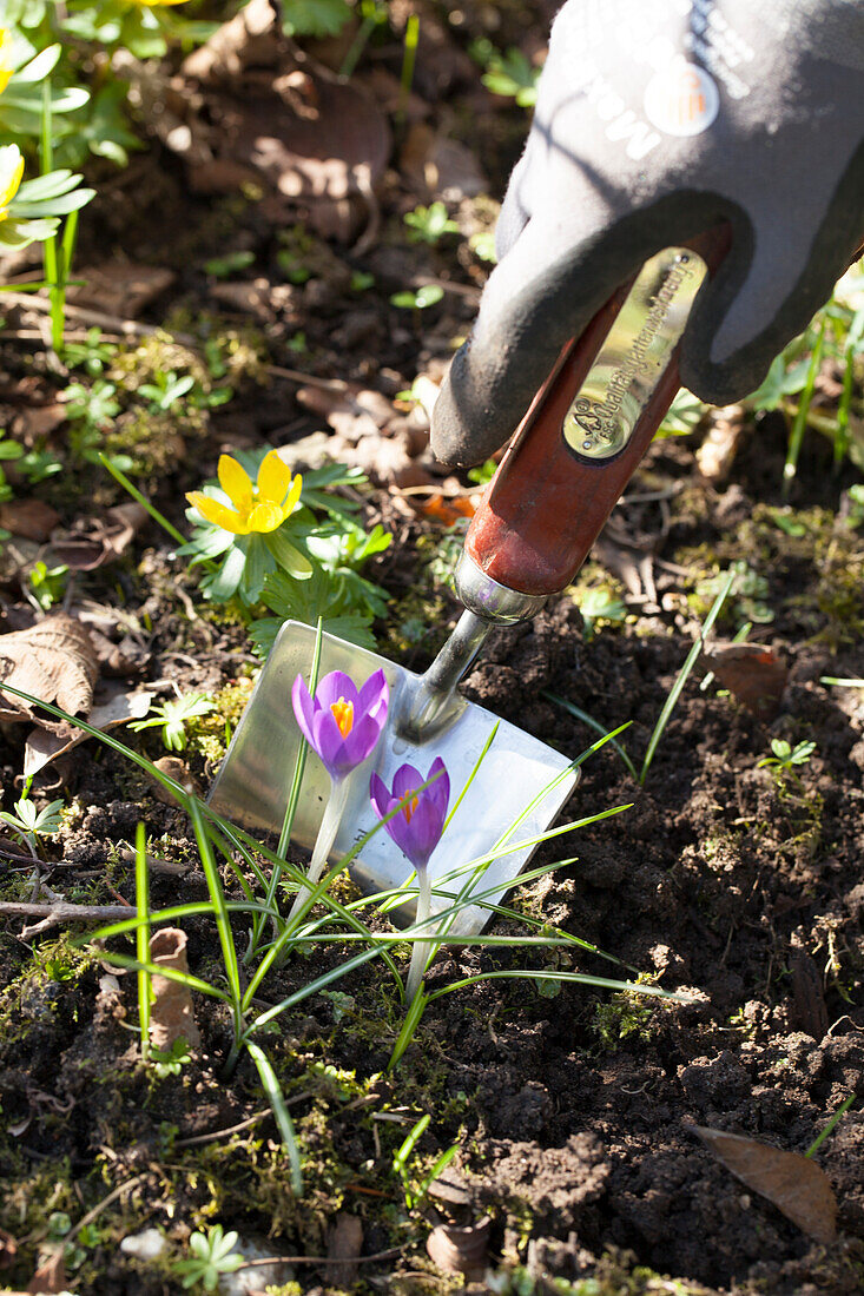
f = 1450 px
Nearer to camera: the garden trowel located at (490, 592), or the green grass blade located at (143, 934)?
green grass blade
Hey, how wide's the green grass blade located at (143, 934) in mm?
3
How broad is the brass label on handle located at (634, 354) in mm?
18
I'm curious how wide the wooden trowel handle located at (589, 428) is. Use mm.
34
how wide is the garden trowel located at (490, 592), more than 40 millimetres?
Yes.
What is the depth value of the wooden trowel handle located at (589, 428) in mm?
415
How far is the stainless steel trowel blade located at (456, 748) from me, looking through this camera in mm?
481
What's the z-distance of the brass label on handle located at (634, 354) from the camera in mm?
405
